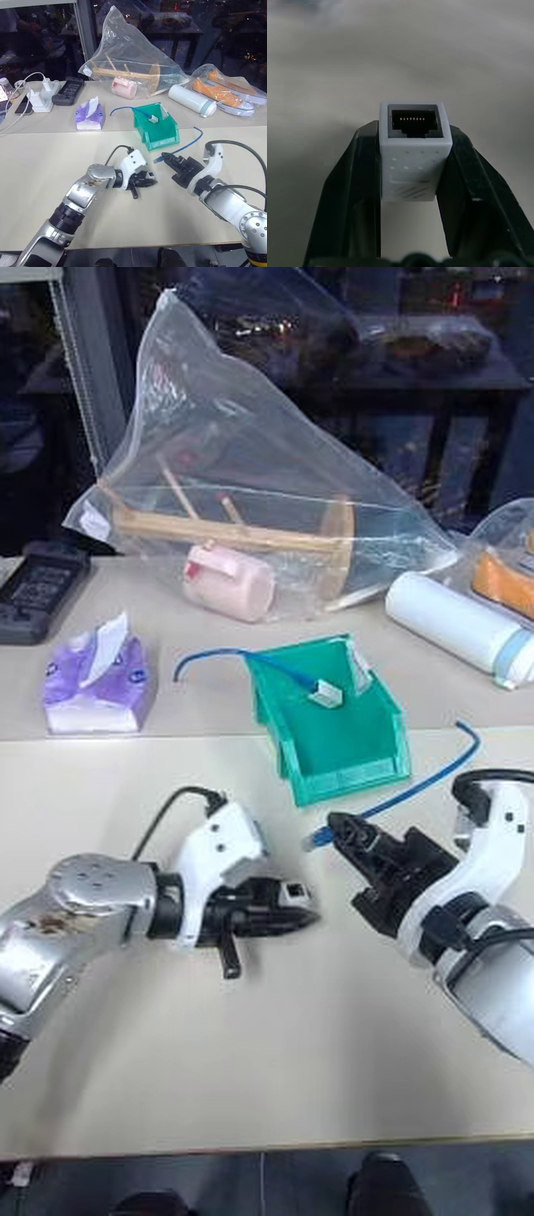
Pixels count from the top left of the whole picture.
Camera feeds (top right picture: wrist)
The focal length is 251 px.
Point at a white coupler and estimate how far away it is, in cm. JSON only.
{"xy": [410, 147], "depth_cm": 6.9}
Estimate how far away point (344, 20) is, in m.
0.155
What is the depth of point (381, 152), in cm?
7.1
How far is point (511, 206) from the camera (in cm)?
6.0
